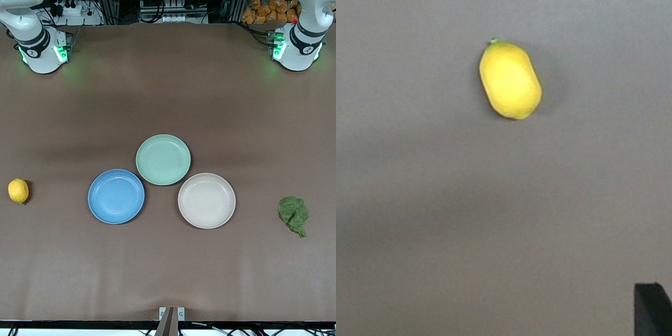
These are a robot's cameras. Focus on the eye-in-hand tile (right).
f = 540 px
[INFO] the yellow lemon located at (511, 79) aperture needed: 5.7 centimetres
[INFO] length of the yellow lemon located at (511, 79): 9.0 centimetres
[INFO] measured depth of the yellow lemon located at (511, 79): 56.0 centimetres
